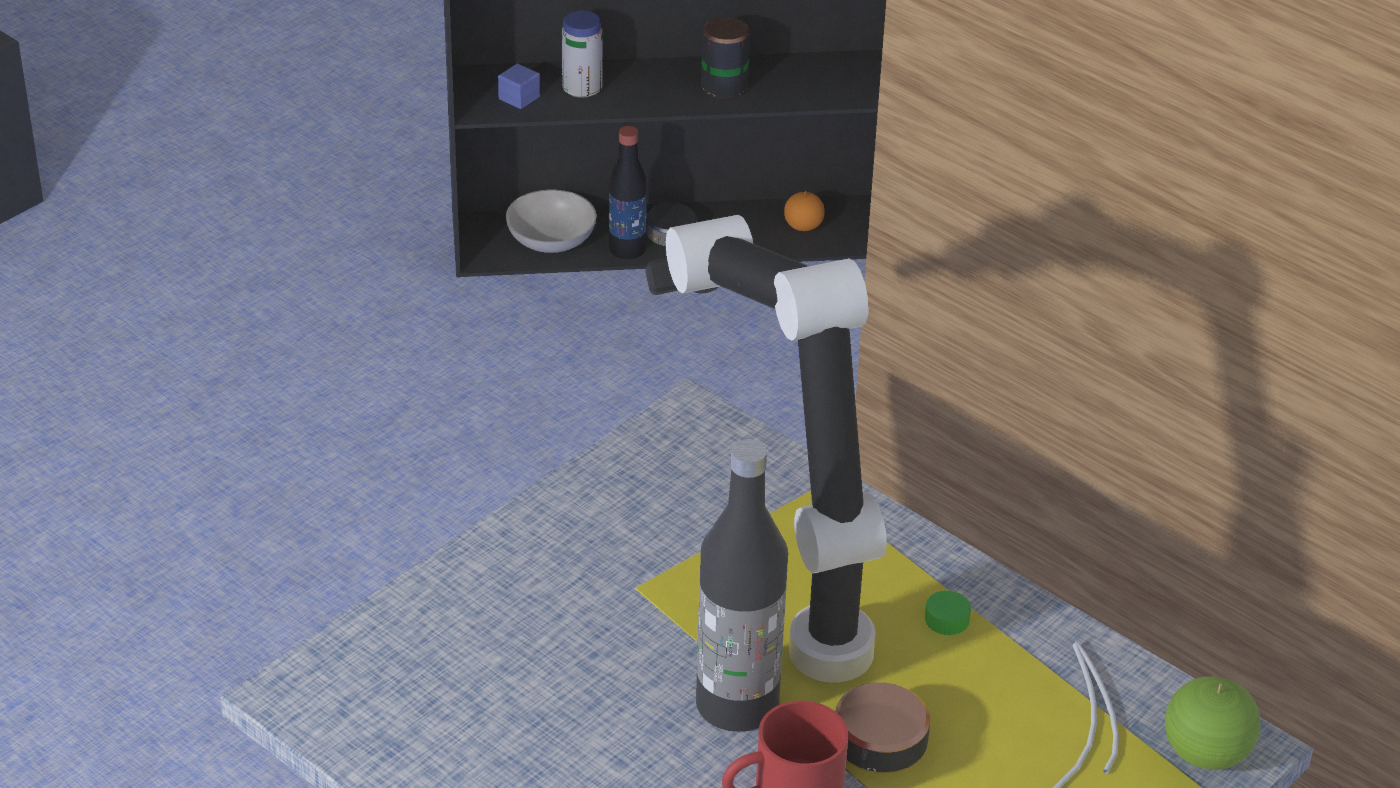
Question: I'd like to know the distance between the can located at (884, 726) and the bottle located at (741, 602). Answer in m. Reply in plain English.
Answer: They're about 0.18 m apart.

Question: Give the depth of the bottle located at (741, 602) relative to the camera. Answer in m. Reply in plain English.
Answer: 2.39 m, roughly.

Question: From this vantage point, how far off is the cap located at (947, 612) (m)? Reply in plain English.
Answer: About 2.59 m.

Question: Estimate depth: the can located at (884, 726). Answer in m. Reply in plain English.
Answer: Its depth is about 2.45 m.

